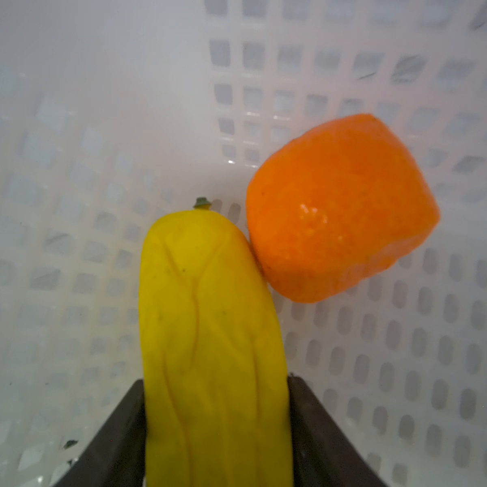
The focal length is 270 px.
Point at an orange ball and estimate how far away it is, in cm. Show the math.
Location: (341, 206)
Edge pixels: (252, 249), (416, 164)
Size in the image = sqrt((416 - 252)^2 + (249 - 164)^2) = 185 px
True size ≈ 5.0 cm
Depth = focal length * true size / size in the image = 270 * 5.0 / 185 = 7.3 cm
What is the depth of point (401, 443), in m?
0.106
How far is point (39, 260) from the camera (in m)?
0.077
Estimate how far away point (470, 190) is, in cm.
10.4
